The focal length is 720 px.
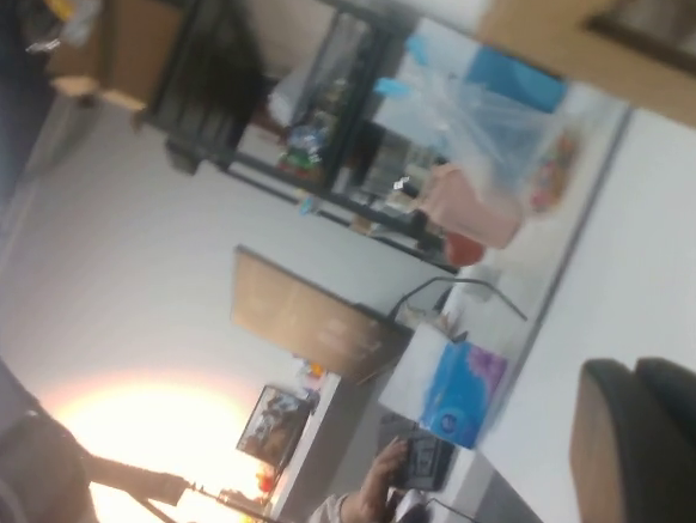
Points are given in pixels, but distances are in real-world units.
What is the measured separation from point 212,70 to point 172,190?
105.8 centimetres

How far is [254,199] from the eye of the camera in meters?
3.184

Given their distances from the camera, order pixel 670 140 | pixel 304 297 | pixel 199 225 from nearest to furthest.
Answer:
pixel 670 140, pixel 304 297, pixel 199 225

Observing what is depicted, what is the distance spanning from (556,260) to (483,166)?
0.251m

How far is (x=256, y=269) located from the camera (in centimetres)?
111.2

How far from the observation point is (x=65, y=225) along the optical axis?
128.35 inches

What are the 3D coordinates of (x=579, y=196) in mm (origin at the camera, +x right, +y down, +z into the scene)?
(318, -89, 999)

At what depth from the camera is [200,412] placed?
10.929 feet

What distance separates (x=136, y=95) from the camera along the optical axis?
6.218 ft

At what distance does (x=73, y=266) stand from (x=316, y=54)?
1831 millimetres

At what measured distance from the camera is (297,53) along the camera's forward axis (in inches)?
99.80

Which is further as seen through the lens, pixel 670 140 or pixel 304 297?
pixel 304 297

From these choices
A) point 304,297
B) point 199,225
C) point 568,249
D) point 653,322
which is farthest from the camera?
point 199,225

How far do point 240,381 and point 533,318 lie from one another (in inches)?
99.47

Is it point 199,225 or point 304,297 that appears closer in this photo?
point 304,297

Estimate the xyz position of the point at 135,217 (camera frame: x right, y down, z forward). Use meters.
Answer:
(-0.945, -0.197, 3.234)

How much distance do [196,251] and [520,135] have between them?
7.494ft

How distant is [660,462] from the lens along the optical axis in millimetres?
79

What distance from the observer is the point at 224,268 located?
3226 millimetres

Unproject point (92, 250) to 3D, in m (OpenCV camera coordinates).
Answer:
(-1.145, -0.048, 3.262)

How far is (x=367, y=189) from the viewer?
6.661 feet

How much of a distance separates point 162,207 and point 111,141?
359 mm

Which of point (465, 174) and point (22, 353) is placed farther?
point (22, 353)
